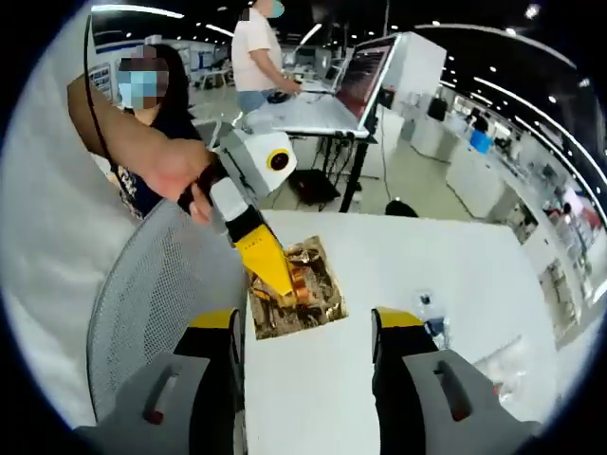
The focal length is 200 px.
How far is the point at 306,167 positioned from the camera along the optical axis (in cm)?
190.6

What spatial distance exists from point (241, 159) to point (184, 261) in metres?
0.158

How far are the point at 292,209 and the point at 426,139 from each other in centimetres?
287.5

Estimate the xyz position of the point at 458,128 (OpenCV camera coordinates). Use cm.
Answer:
(240.9, -148.8, 219.9)

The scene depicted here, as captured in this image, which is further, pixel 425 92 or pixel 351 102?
pixel 425 92

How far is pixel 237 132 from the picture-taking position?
0.184 metres

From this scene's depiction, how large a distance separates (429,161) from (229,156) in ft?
12.182

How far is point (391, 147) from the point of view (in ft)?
5.869

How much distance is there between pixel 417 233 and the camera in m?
0.467

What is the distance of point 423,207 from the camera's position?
6.243 feet

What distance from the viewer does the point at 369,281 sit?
35.4cm

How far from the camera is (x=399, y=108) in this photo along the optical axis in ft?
10.899

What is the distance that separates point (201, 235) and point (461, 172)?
3092 mm

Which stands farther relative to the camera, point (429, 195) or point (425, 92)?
point (425, 92)

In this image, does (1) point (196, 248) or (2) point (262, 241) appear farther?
(1) point (196, 248)

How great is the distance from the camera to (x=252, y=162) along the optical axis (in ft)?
0.625

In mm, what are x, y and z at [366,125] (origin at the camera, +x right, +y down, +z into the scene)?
(181, -288, 525)

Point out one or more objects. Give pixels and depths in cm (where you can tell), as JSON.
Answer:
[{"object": "white table", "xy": [455, 257], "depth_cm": 42.6}, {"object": "laptop stand", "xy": [356, 85], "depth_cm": 41.8}, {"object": "small clear bottle", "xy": [432, 318]}, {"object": "crumpled plastic bag", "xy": [503, 364]}, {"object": "gold tray", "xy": [318, 303], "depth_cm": 12.0}]
